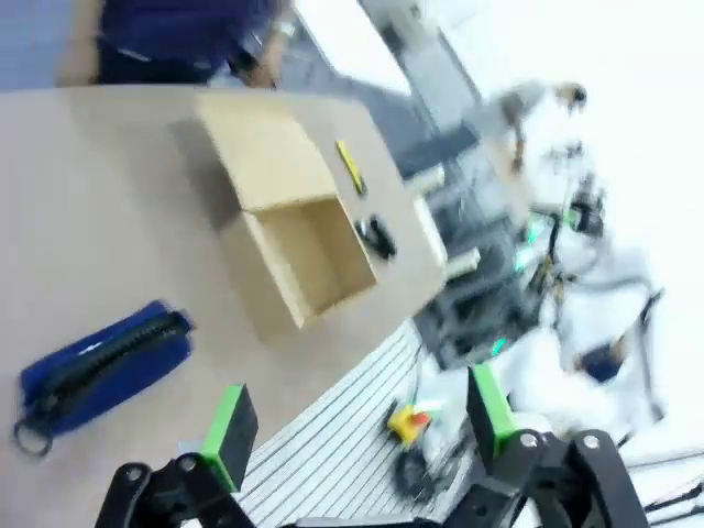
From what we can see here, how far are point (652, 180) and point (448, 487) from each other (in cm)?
367.4

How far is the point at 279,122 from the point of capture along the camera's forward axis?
2.224 ft

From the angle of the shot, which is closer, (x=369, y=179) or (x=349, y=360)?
(x=349, y=360)

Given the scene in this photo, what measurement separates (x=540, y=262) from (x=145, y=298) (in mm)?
2704

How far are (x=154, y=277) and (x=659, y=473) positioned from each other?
301.2 centimetres

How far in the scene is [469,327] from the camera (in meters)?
2.834

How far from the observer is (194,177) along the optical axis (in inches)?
23.11

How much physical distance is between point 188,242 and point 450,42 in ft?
14.259

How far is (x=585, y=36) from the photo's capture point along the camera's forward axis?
3017mm

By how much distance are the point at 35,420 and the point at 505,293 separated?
280.8cm

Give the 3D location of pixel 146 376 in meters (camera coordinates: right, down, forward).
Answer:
(-0.238, 0.123, 0.406)

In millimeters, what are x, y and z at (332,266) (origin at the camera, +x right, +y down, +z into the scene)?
(-41, -6, 783)

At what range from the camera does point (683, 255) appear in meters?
2.974

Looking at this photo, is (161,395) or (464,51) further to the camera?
(464,51)

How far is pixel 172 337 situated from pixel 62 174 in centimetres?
27.2

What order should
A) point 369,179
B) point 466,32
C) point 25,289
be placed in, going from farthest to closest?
1. point 466,32
2. point 369,179
3. point 25,289

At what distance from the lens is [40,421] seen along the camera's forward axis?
10.40 inches

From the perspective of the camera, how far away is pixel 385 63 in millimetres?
1475

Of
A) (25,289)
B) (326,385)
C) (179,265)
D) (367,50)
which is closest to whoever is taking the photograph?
(25,289)

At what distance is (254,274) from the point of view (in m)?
0.564

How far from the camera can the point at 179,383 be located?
1.521ft

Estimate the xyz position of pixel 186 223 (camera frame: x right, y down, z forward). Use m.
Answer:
(-0.247, -0.068, 0.553)
